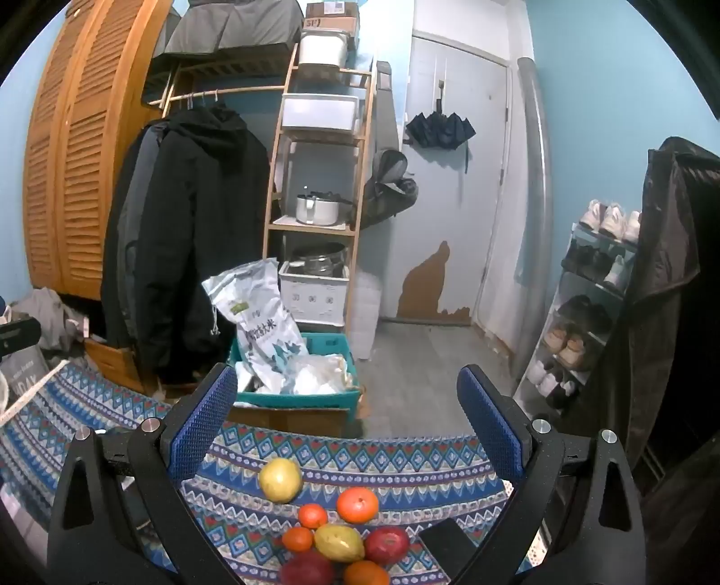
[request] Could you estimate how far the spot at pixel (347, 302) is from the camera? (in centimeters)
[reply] Looks like 89.6 centimeters.
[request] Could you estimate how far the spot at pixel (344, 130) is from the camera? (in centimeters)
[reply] Looks like 72.3 centimeters.
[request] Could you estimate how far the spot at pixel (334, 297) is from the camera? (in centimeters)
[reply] Looks like 87.8 centimeters.
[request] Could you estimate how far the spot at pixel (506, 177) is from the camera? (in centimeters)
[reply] Looks like 149.6 centimeters.
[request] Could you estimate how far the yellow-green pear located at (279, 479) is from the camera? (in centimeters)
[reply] Looks like 34.3 centimeters.
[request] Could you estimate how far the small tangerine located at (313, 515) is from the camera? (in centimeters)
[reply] Looks like 30.9 centimeters.
